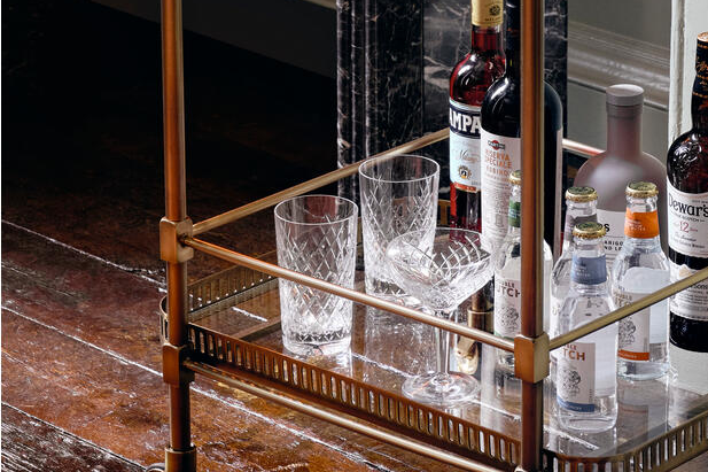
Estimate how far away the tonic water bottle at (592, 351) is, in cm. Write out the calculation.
Edges: (587, 223), (586, 432)
Actual size ≈ 18.3 cm
Apparent size = √((587 - 586)² + (432 - 223)²) = 209 px
Focal length ≈ 3740 px
Distance = focal length · actual size / apparent size = 3740 · 18.3 / 209 = 327.5 cm
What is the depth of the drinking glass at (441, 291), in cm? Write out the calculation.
Edges: (435, 229), (458, 405)
Actual size ≈ 16.0 cm
Apparent size = √((458 - 435)² + (405 - 229)²) = 177 px
Distance = focal length · actual size / apparent size = 3740 · 16.0 / 177 = 338.1 cm
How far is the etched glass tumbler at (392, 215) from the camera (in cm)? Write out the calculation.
Edges: (403, 154), (403, 305)
Actual size ≈ 13.9 cm
Apparent size = 305 - 154 = 151 px
Distance = focal length · actual size / apparent size = 3740 · 13.9 / 151 = 344.3 cm
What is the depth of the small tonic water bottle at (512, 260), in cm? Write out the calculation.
Edges: (520, 172), (508, 373)
Actual size ≈ 18.1 cm
Apparent size = √((520 - 508)² + (373 - 172)²) = 201 px
Distance = focal length · actual size / apparent size = 3740 · 18.1 / 201 = 336.8 cm
